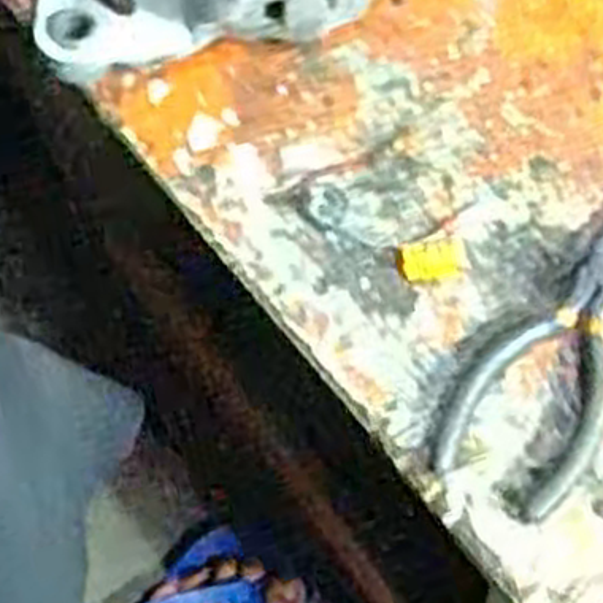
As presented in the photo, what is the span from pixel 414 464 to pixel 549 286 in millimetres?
87

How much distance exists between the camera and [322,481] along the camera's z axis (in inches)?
34.75

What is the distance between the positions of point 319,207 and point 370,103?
2.08 inches

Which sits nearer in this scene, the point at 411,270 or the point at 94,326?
the point at 411,270

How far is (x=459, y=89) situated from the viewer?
500 mm

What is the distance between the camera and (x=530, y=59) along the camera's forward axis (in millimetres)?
503

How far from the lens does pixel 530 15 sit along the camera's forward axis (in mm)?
512

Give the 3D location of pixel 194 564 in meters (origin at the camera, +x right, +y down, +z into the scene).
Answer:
(-0.077, 0.190, 0.894)

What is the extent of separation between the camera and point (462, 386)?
0.436 meters

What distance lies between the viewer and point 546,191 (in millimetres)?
474

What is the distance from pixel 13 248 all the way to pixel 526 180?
0.432 m

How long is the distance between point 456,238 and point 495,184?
0.030 metres

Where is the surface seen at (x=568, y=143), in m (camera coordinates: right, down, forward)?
(0.107, -0.063, 0.484)

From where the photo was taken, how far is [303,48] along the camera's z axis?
20.22 inches

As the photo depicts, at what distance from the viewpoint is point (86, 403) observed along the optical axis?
1.879ft

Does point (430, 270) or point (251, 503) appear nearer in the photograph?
point (430, 270)

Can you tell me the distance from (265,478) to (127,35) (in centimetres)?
47.9

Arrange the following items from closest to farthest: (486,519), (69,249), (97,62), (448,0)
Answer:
(486,519) < (97,62) < (448,0) < (69,249)

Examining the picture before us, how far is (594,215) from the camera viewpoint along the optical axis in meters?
0.467

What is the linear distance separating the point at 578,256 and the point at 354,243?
0.086 m

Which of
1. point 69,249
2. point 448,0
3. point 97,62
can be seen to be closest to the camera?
point 97,62

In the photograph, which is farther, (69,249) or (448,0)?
(69,249)

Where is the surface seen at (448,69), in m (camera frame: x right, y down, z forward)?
(0.060, -0.096, 0.504)
